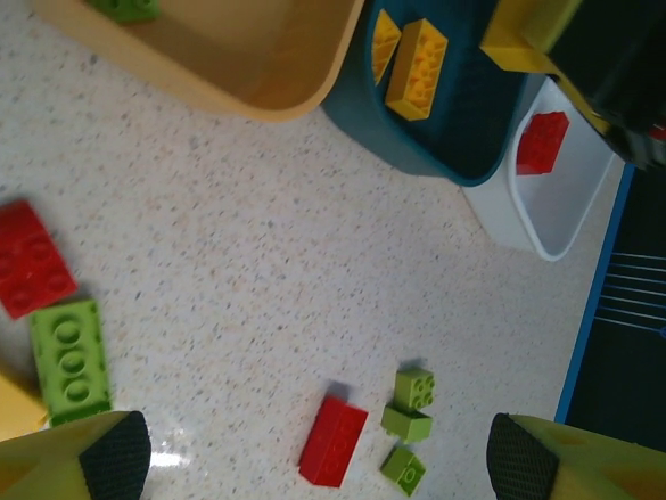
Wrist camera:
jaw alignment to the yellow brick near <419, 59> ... right by 7.5 cm, then up by 6.5 cm
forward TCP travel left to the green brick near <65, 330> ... 11.5 cm
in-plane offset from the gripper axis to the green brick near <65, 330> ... left by 12.8 cm, then down by 5.5 cm
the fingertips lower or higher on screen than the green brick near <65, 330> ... lower
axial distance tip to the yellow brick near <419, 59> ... 30.5 cm
